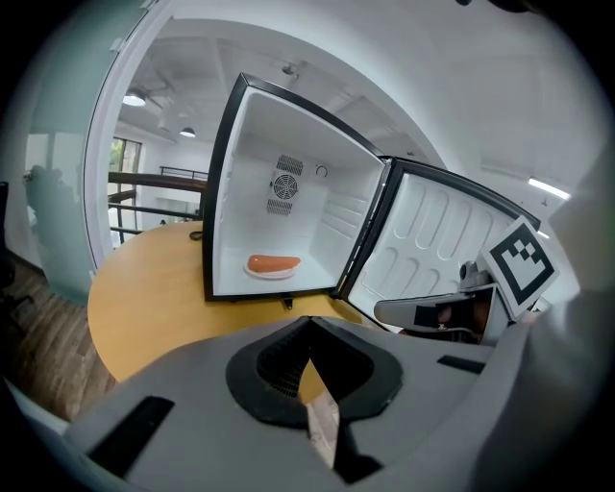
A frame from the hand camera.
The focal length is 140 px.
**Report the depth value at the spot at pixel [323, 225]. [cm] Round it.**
56 cm

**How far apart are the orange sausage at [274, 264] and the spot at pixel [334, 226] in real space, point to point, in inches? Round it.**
10 in

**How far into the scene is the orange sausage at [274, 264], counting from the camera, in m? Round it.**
0.42 m

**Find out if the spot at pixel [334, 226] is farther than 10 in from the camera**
yes

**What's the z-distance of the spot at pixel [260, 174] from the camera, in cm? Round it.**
41 cm

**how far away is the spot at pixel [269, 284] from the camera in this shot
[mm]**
385 mm

